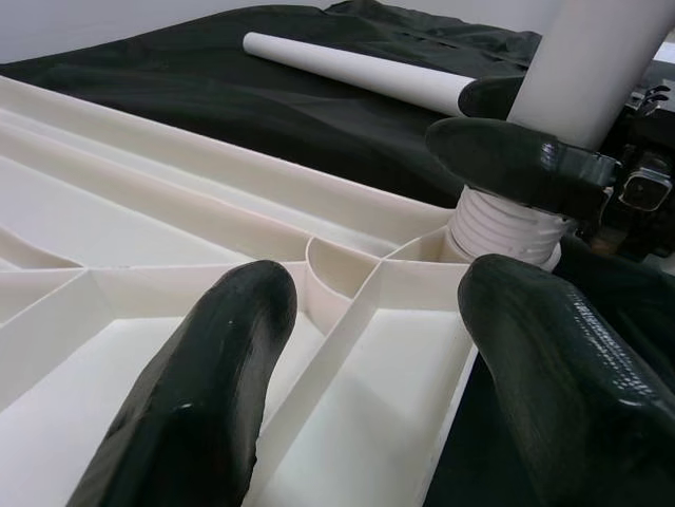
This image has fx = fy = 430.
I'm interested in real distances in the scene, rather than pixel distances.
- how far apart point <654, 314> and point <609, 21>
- 13.2 cm.
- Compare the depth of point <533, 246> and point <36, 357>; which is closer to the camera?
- Point <36, 357>.
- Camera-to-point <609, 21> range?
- 13.7 cm.
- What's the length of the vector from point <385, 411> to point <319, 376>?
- 2.6 cm.
